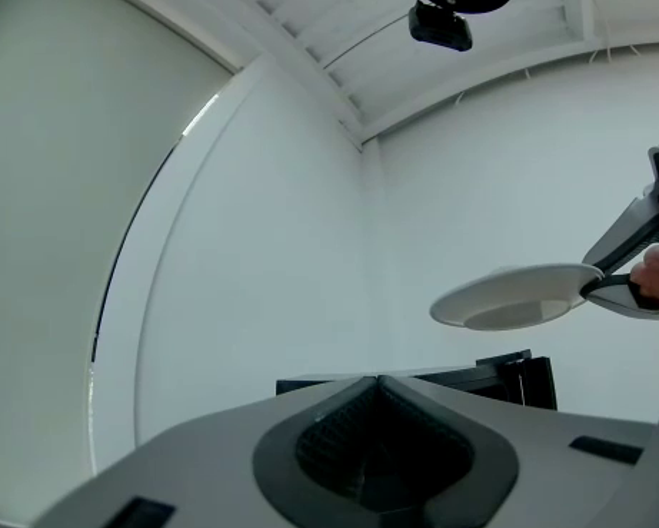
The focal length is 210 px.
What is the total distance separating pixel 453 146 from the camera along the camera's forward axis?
48.37 inches

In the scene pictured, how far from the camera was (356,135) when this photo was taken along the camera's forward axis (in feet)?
5.556

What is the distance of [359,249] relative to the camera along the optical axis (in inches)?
49.44

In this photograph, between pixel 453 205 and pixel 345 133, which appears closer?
pixel 453 205

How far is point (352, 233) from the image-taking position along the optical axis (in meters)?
1.249

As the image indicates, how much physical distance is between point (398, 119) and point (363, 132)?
0.309 meters

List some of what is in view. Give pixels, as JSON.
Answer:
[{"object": "plate", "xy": [515, 299]}]

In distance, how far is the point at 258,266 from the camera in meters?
0.733

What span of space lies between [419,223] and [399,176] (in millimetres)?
471

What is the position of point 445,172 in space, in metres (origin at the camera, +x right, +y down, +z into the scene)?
(0.727, -0.610, 1.208)

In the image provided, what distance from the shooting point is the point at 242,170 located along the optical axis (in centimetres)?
78.6

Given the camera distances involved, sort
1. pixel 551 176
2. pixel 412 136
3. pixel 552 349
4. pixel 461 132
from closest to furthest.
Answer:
pixel 552 349 < pixel 551 176 < pixel 461 132 < pixel 412 136

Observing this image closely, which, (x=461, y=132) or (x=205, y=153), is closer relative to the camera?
(x=205, y=153)

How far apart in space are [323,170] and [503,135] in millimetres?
1191

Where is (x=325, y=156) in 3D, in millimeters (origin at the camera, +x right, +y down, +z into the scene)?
(-43, -656, 1266)

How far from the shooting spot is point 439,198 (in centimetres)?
117.8

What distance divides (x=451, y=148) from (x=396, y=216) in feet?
2.109

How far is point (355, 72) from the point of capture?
136.7 centimetres
